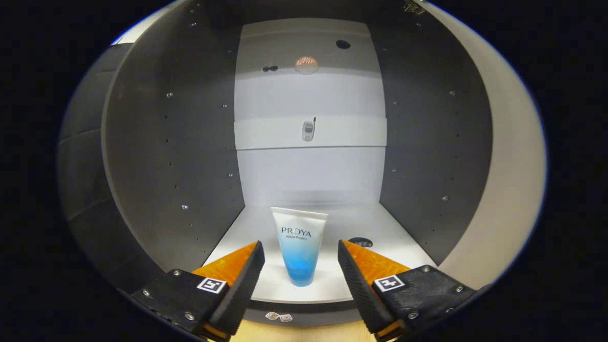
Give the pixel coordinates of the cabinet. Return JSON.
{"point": [176, 151]}
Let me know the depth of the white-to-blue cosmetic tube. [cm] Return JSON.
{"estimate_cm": 13.5}
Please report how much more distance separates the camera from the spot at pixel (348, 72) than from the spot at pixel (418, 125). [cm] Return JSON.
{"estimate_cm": 9.6}
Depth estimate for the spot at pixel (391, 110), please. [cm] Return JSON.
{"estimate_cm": 30.0}
